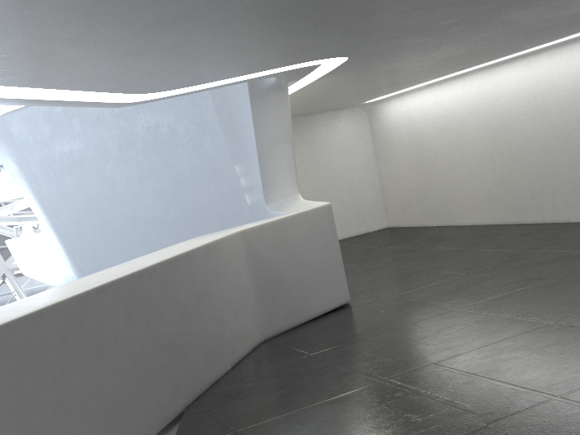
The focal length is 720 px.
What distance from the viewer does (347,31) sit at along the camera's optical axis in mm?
8713

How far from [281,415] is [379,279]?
271 inches

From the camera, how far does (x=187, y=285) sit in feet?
28.6

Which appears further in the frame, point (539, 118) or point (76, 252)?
point (76, 252)

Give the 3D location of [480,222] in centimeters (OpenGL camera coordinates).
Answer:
(489, -12, -1901)

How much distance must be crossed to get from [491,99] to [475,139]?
3.94 ft

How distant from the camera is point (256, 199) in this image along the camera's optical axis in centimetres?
1490

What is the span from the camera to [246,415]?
24.7 feet

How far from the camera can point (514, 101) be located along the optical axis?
17121mm

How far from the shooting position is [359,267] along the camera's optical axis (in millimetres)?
15892

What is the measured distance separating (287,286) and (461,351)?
344 cm

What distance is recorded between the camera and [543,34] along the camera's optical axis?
13199 millimetres

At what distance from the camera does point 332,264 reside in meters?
12.0

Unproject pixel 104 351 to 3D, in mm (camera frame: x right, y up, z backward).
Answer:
(-1771, -1277, -6844)

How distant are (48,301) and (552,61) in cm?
1300

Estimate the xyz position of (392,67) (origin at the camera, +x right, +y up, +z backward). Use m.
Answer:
(1.90, 2.79, -13.53)

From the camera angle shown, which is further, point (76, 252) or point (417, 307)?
point (76, 252)

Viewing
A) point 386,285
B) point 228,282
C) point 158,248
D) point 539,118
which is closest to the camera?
point 228,282

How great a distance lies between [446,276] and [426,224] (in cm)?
817

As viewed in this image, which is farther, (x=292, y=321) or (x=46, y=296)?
(x=292, y=321)

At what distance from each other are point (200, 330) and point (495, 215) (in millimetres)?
11559

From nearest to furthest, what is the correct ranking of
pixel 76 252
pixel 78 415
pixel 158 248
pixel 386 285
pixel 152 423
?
pixel 78 415 < pixel 152 423 < pixel 386 285 < pixel 158 248 < pixel 76 252

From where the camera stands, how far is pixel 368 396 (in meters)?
7.44
